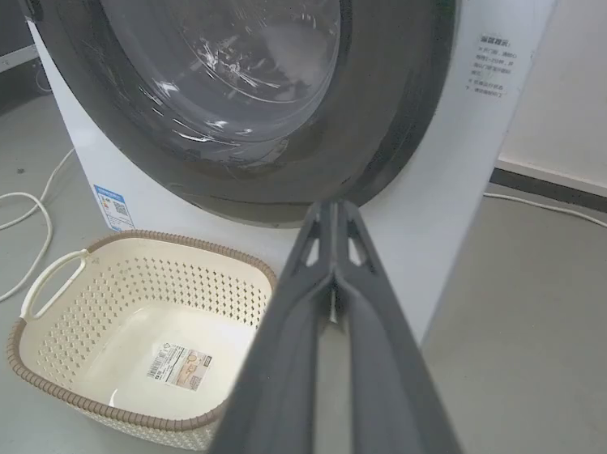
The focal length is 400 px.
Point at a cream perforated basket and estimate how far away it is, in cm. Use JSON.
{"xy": [133, 345], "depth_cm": 60.5}
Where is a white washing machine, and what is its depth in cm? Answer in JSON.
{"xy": [288, 43], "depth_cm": 41.0}
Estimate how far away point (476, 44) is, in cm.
30.7
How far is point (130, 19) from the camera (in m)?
0.458
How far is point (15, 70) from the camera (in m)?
1.194
